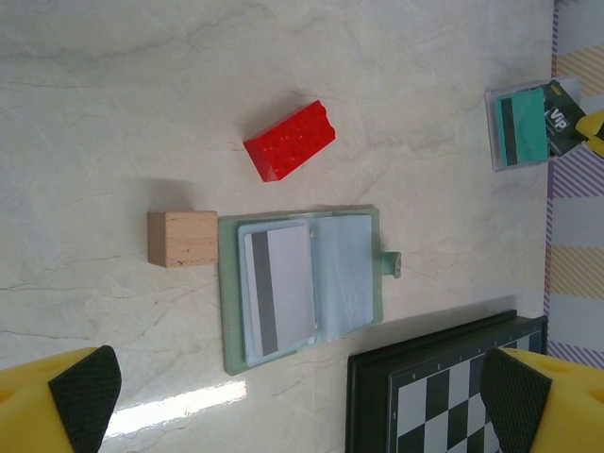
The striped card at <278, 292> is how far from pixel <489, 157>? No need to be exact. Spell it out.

thirty-seven centimetres

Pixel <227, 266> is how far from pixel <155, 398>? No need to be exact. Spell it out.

nine centimetres

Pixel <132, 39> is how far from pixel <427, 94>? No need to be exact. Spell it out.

thirty centimetres

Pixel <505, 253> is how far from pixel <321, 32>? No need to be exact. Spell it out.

forty centimetres

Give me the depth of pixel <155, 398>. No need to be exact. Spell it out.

twenty-two centimetres

